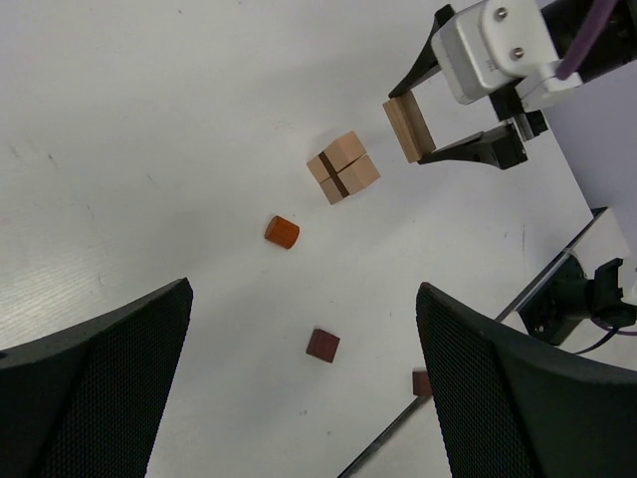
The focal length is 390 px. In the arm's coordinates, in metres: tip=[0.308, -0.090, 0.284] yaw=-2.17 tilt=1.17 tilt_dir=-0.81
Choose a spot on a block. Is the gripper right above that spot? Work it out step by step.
Block: at (323, 344)
Going straight down, the gripper lands at: (191, 318)
Error right in the picture ≈ 0.146 m
Error up in the picture ≈ -0.025 m
Picture right, in the arm's axes = (cos(yaw), sin(yaw)) = (cos(-2.17), sin(-2.17)) = (-0.564, -0.826)
Picture up, in the arm's axes = (-sin(yaw), cos(yaw)) = (0.826, -0.564)
Move = error right × picture right + error up × picture up = 0.146 × (-0.564, -0.826) + (-0.025) × (0.826, -0.564) = (-0.103, -0.106) m
New position = tip + move = (0.308, -0.090) + (-0.103, -0.106) = (0.205, -0.196) m
Distance to move = √((-0.103)² + (-0.106)²) = 0.148 m
Lined up (within 0.02 m)? 0.148 ≥ 0.02, so no
